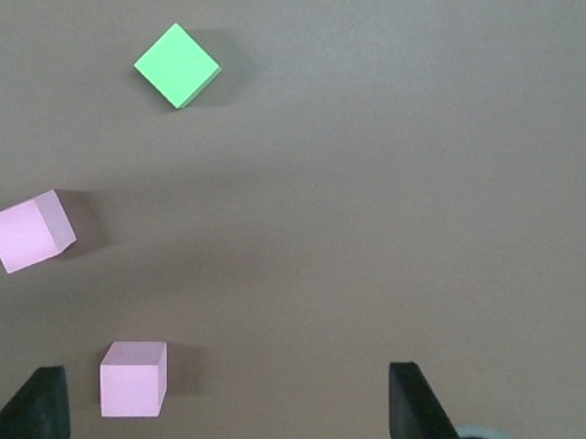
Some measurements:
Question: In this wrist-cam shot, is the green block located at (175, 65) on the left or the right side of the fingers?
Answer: left

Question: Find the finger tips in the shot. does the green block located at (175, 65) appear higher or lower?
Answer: higher

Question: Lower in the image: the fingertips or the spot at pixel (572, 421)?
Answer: the spot at pixel (572, 421)

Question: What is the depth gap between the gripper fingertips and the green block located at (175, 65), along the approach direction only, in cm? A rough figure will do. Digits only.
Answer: 40

